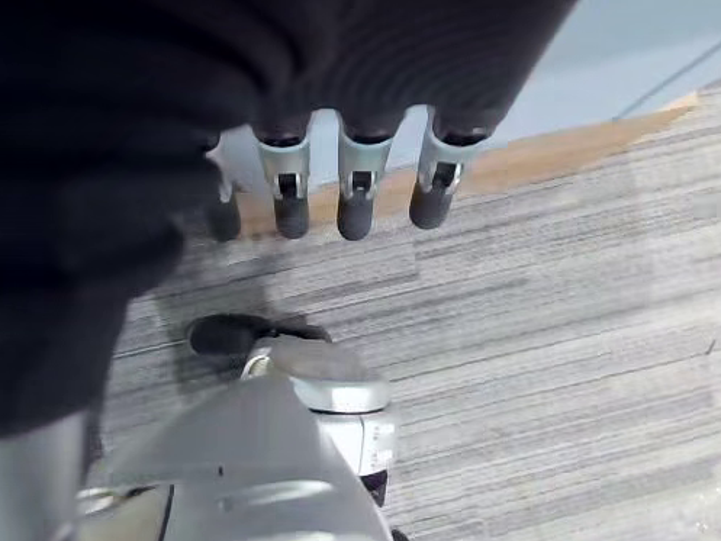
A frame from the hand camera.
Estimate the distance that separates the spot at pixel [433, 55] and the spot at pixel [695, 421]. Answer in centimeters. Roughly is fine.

approx 76 cm

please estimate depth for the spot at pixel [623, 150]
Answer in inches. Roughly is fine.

The depth is 26 in.

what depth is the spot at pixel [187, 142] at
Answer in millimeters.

The depth is 65 mm.

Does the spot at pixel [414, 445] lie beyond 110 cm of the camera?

No

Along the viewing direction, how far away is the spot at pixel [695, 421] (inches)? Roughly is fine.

Roughly 26 in from the viewpoint.

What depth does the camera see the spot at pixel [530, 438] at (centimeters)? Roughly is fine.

I'd estimate 63 cm.

